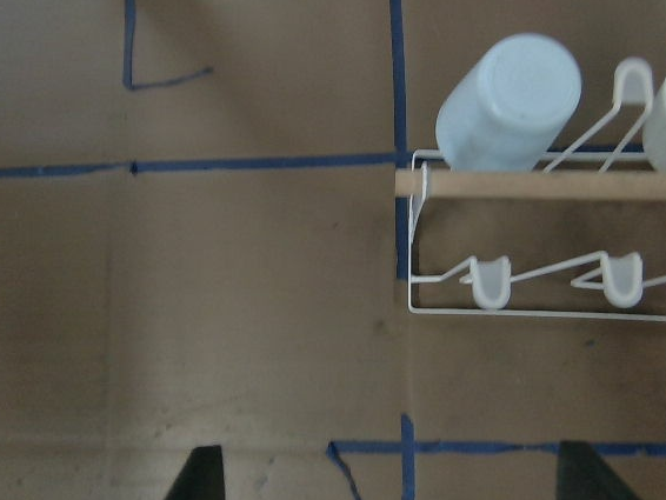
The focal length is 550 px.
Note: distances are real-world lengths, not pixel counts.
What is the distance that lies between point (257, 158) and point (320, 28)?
0.13 meters

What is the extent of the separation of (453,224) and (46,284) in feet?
1.17

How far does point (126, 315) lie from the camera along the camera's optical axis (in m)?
0.47

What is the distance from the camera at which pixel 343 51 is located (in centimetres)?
47.7

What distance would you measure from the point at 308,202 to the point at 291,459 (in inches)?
8.33

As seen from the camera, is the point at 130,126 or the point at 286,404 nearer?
the point at 286,404

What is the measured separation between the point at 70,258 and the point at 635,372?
0.48 metres

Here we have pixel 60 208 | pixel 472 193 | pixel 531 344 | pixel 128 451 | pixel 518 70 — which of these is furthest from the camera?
pixel 60 208

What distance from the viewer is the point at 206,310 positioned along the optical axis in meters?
0.47

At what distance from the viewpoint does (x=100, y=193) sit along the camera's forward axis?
488 millimetres

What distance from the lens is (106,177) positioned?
1.605ft

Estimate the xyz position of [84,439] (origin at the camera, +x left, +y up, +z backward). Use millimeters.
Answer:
(210, -160, -465)

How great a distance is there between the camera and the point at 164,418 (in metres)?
0.46

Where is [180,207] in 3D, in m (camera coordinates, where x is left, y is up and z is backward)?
(0.132, 0.037, -0.478)

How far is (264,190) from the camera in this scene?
471 mm

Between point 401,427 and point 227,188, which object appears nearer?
point 401,427

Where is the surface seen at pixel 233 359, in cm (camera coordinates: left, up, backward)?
(8.3, -9.1, -45.7)

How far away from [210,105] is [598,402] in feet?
1.33

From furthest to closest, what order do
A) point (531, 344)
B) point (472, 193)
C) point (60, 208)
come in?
point (60, 208)
point (531, 344)
point (472, 193)

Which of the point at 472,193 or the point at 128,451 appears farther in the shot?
the point at 128,451

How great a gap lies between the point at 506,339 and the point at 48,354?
15.23 inches

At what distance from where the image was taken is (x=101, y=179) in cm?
48.9

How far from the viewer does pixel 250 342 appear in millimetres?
457
